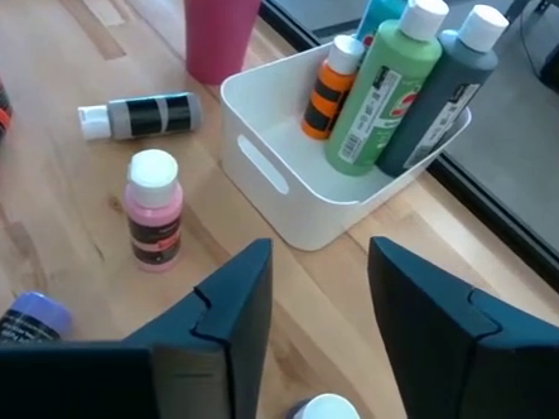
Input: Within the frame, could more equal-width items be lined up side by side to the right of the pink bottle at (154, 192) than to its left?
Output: yes
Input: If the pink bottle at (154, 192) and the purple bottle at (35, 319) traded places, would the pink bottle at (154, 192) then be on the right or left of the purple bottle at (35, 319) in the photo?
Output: left
